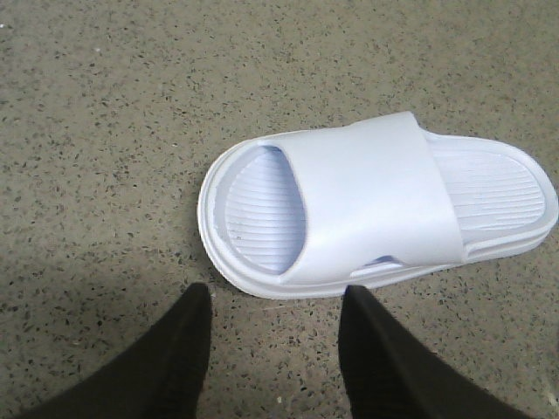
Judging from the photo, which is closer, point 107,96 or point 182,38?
point 107,96

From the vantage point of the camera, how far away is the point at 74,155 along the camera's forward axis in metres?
0.234

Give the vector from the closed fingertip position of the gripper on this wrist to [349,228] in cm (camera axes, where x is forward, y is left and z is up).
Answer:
(9.5, -3.5, 1.5)

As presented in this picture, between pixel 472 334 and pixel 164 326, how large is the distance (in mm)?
225

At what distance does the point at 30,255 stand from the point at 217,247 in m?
0.089

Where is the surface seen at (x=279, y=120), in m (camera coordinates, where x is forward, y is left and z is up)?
(0.286, 0.001, 0.048)

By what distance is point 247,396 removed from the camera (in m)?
0.206

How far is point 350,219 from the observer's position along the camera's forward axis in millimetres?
213

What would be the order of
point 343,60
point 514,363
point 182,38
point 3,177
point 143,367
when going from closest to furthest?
point 143,367, point 3,177, point 514,363, point 182,38, point 343,60

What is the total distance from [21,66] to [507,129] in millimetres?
346

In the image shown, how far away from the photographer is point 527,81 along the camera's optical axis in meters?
0.387

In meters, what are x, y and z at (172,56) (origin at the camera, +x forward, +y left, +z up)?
(0.283, 0.070, 0.089)

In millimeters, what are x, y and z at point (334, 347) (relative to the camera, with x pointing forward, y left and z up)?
(229, -29, -82)

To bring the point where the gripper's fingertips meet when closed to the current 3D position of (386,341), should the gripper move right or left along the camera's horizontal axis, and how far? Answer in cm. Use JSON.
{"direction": "right", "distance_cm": 2.1}

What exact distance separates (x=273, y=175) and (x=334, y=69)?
12.2 centimetres

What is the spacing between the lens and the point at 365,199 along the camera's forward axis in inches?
8.56

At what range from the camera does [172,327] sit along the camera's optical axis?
3.39 inches

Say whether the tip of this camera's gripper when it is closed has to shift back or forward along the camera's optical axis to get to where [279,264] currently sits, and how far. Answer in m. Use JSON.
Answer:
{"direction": "forward", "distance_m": 0.097}

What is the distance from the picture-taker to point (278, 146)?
23.5 cm

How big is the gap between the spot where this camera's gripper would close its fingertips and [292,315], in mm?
118

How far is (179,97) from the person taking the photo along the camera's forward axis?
270 mm

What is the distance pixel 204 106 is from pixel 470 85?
0.740 feet

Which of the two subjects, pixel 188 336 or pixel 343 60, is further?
pixel 343 60

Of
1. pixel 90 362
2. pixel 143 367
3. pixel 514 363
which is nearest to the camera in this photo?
pixel 143 367

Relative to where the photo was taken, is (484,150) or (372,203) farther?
(484,150)

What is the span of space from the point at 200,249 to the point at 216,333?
0.045 metres

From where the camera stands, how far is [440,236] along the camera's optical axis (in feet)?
0.722
